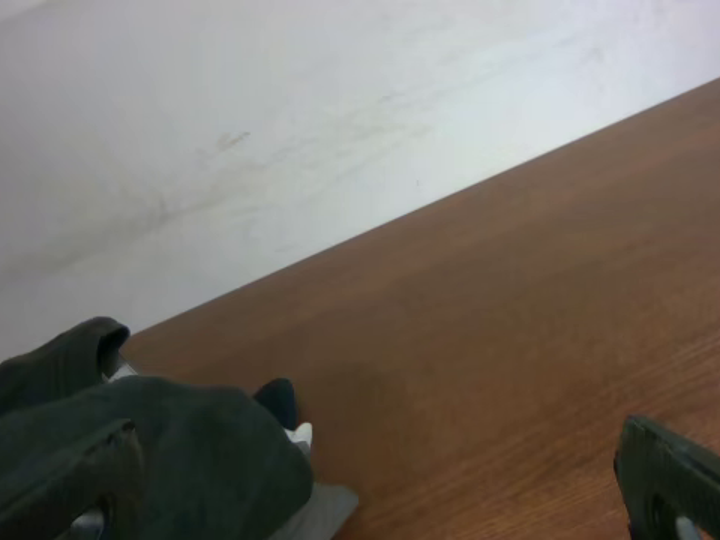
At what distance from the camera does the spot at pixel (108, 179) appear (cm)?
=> Somewhere near 56.0 centimeters.
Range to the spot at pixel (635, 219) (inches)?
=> Roughly 16.8 inches.
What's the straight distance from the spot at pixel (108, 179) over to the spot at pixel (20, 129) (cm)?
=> I get 9.4 centimeters.
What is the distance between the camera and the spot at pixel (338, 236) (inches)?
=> Around 24.8 inches.
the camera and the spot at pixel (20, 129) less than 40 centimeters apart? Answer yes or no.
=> No.
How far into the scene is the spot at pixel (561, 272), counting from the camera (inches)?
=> Around 16.0 inches.
